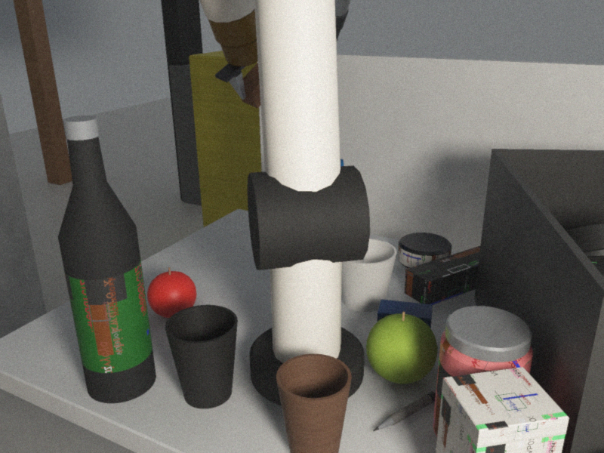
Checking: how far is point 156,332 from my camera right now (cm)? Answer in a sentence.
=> It's roughly 74.3 centimeters from the lens.
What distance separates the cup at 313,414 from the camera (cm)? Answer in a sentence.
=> It's 49.6 centimeters away.
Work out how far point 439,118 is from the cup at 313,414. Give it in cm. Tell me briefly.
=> About 67.3 centimeters apart.
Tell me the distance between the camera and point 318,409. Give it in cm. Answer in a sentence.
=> It's roughly 49.2 centimeters from the lens.
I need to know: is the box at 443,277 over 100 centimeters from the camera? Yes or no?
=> No
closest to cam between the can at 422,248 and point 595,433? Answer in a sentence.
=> That's point 595,433.
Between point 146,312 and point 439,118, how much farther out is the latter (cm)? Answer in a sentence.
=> Depth difference is 39.7 centimeters.
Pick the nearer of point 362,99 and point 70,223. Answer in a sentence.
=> The closer one is point 70,223.
